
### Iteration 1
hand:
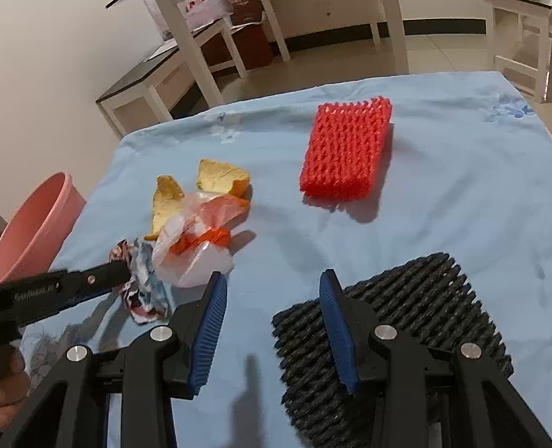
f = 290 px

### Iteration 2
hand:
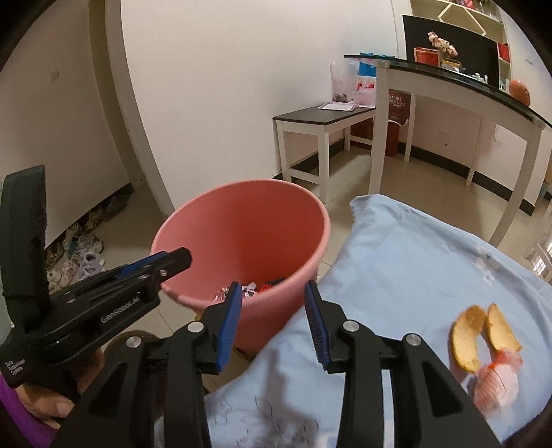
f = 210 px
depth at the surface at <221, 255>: 36.5 centimetres
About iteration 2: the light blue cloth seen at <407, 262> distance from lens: 21.3 centimetres
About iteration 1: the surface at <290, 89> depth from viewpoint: 139.9 centimetres
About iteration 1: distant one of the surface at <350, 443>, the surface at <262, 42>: The surface at <262, 42>
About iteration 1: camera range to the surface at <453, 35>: 134.2 centimetres
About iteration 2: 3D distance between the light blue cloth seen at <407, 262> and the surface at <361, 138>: 173.5 centimetres
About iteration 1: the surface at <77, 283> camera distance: 15.7 centimetres
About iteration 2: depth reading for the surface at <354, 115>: 98.2 centimetres
